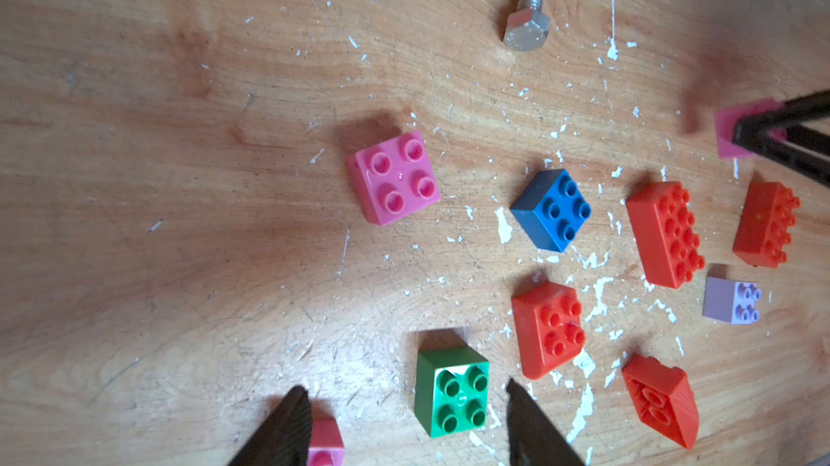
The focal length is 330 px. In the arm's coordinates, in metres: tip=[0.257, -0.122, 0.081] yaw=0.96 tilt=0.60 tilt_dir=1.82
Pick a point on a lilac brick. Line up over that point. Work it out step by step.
Lilac brick: pixel (731, 299)
Spot straight below the gripper: (346, 327)
Offset right in the image ≈ 0.305 m
Offset up in the image ≈ -0.017 m, after correcting for the viewing angle (in raw pixels, the point is above the landing spot)
Image right, in the arm's axes = (cos(yaw), sin(yaw)) = (cos(0.96), sin(0.96)) = (0.574, 0.819)
Image up, in the arm's axes = (-sin(yaw), cos(yaw)) = (-0.819, 0.574)
Move = offset right × image right + offset up × image up = 0.305 × (0.574, 0.819) + (-0.017) × (-0.819, 0.574) = (0.189, 0.240) m
Goal = tip + move = (0.257, -0.122) + (0.189, 0.240) = (0.446, 0.118) m
Distance to move = √(0.189² + 0.240²) = 0.305 m
Lined up to begin with (within 0.02 m)? 0.305 ≥ 0.02, so no
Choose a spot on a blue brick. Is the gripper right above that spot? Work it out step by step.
Blue brick: pixel (551, 209)
Spot straight below the gripper: (346, 327)
Offset right in the image ≈ 0.110 m
Offset up in the image ≈ 0.051 m
Image right, in the arm's axes = (cos(yaw), sin(yaw)) = (cos(0.96), sin(0.96)) = (0.574, 0.819)
Image up, in the arm's axes = (-sin(yaw), cos(yaw)) = (-0.819, 0.574)
Move = offset right × image right + offset up × image up = 0.110 × (0.574, 0.819) + 0.051 × (-0.819, 0.574) = (0.021, 0.119) m
Goal = tip + move = (0.257, -0.122) + (0.021, 0.119) = (0.278, -0.003) m
Distance to move = √(0.021² + 0.119²) = 0.121 m
Lined up (within 0.02 m)? 0.121 ≥ 0.02, so no
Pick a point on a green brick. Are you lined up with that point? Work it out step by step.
Green brick: pixel (452, 391)
Spot straight below the gripper: (346, 327)
Offset right in the image ≈ 0.046 m
Offset up in the image ≈ -0.029 m
Image right, in the arm's axes = (cos(yaw), sin(yaw)) = (cos(0.96), sin(0.96)) = (0.574, 0.819)
Image up, in the arm's axes = (-sin(yaw), cos(yaw)) = (-0.819, 0.574)
Move = offset right × image right + offset up × image up = 0.046 × (0.574, 0.819) + (-0.029) × (-0.819, 0.574) = (0.050, 0.021) m
Goal = tip + move = (0.257, -0.122) + (0.050, 0.021) = (0.307, -0.101) m
Distance to move = √(0.050² + 0.021²) = 0.054 m
Lined up (within 0.02 m)? 0.054 ≥ 0.02, so no
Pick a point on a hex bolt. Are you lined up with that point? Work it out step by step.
Hex bolt: pixel (529, 1)
Spot straight below the gripper: (346, 327)
Offset right in the image ≈ 0.096 m
Offset up in the image ≈ 0.155 m
Image right, in the arm's axes = (cos(yaw), sin(yaw)) = (cos(0.96), sin(0.96)) = (0.574, 0.819)
Image up, in the arm's axes = (-sin(yaw), cos(yaw)) = (-0.819, 0.574)
Move = offset right × image right + offset up × image up = 0.096 × (0.574, 0.819) + 0.155 × (-0.819, 0.574) = (-0.072, 0.168) m
Goal = tip + move = (0.257, -0.122) + (-0.072, 0.168) = (0.185, 0.046) m
Distance to move = √((-0.072)² + 0.168²) = 0.183 m
Lined up (within 0.02 m)? 0.183 ≥ 0.02, so no
